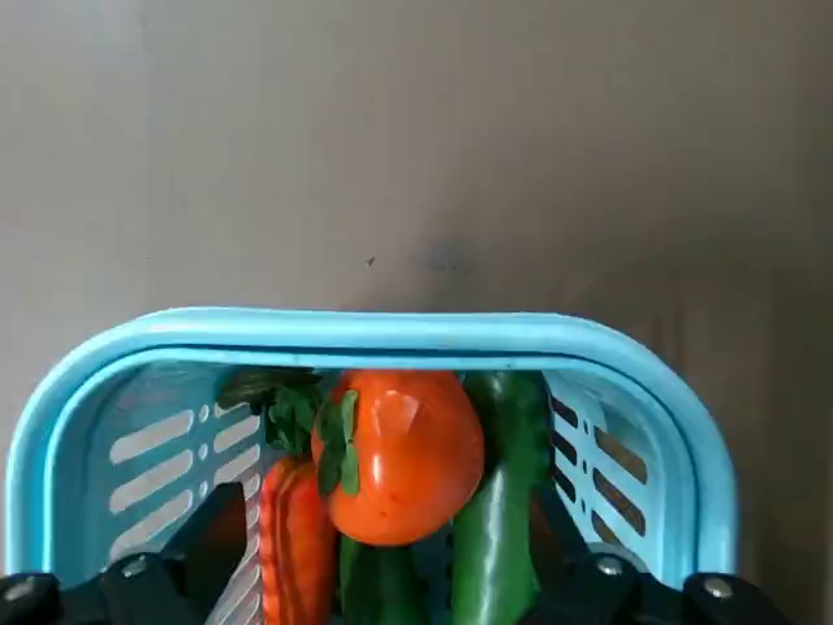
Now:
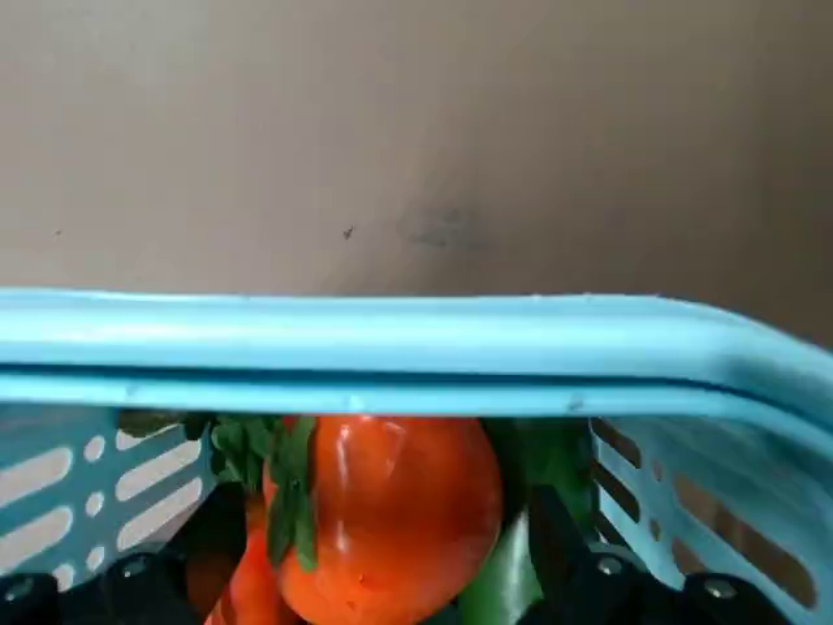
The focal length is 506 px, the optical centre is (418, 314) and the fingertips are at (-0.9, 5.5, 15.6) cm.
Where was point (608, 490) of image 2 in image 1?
[560, 448]
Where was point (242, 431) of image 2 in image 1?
[291, 410]
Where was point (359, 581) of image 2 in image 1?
[389, 497]
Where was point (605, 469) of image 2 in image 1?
[559, 435]
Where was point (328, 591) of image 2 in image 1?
[366, 506]
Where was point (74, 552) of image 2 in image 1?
[192, 482]
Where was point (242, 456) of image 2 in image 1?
[291, 428]
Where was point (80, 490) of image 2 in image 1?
[196, 440]
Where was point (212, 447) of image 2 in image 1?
[268, 421]
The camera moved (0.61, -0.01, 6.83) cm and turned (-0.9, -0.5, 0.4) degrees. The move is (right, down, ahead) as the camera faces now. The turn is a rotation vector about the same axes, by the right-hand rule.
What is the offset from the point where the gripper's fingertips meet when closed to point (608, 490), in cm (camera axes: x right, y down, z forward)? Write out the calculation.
Match in image 1: (560, 448)
Lens distortion: small
With the camera's turn undone = (560, 448) rotated by (0.9, 0.5, -0.4) degrees = (565, 439)
Shift in y = 439 − 490 = -51 px
Pixels from centre = 439 − 314 = 125 px
Depth = (focal length × move down − pixels from centre × move ahead) / shift = (506 × (-0.01) − 125 × 6.83) / (-51) = (-5.06 − 853.75) / (-51) = -858.81 / (-51) = 16.8 cm
Right of the camera = (x − centre x) × depth / focal length = (608 − 418) × 16.8 / 506 = 6.3 cm
Down from the camera = (y − centre y) × depth / focal length = (490 − 314) × 16.8 / 506 = 5.8 cm
From the fingertips = (right, down, depth) − fingertips = (6.3, 5.8, 16.8) − (-0.9, 5.5, 15.6) = (7.2, 0.3, 1.2) cm
If I closed now, would that point be between the fingertips? no
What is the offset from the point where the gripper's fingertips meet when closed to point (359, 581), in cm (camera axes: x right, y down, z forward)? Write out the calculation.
Match in image 1: (389, 497)
Lens distortion: small
With the camera's turn undone = (389, 497) rotated by (0.9, 0.5, -0.4) degrees = (395, 488)
Shift in y = 488 − 581 = -93 px
Pixels from centre = 488 − 314 = 174 px
Depth = (focal length × move down − pixels from centre × move ahead) / shift = (506 × (-0.01) − 174 × 6.83) / (-93) = (-5.06 − 1188.42) / (-93) = -1193.48 / (-93) = 12.8 cm
Right of the camera = (x − centre x) × depth / focal length = (359 − 418) × 12.8 / 506 = -1.5 cm
Down from the camera = (y − centre y) × depth / focal length = (581 − 314) × 12.8 / 506 = 6.8 cm
From the fingertips = (right, down, depth) − fingertips = (-1.5, 6.8, 12.8) − (-0.9, 5.5, 15.6) = (-0.6, 1.3, -2.8) cm
If I closed now, would that point be between the fingertips? maybe
